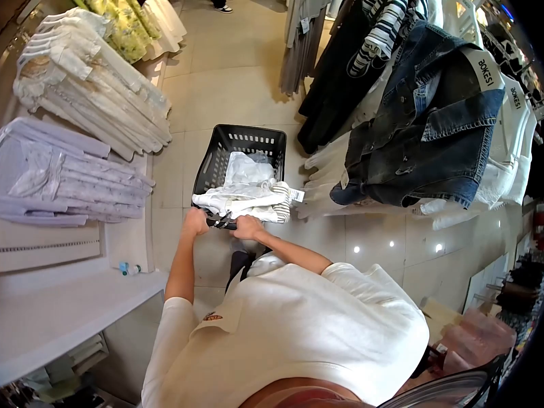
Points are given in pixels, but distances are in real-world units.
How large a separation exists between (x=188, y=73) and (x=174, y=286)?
178.7 cm

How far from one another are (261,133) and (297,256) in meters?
0.762

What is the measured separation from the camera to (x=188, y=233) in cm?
54.2

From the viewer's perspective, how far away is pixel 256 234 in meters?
0.573

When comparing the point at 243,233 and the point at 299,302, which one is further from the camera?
the point at 243,233

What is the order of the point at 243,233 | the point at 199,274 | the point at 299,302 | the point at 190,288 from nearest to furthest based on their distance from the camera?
the point at 299,302 < the point at 190,288 < the point at 243,233 < the point at 199,274

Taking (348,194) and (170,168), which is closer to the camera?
(348,194)

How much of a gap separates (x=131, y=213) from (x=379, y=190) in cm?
143.7

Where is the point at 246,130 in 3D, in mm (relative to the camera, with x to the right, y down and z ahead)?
(-129, -388, 1045)

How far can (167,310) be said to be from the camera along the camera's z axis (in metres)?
0.324

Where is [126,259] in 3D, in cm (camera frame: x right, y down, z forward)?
(-108.6, 44.4, 126.3)

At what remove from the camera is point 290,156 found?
1515 mm

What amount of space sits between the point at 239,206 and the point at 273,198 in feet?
0.427

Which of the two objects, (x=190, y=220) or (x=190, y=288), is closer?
(x=190, y=288)

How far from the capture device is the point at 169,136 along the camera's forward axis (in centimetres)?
130.4

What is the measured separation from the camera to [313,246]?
1.459m

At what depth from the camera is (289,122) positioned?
1.445 m

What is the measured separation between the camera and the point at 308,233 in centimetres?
143.2

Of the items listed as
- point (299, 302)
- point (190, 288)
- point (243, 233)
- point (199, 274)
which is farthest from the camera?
point (199, 274)

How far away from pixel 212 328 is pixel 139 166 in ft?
4.661

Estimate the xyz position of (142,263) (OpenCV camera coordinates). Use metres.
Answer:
(-0.930, 0.453, 1.269)

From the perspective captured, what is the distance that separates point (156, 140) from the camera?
1.180 metres

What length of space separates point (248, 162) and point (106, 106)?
2.939 ft
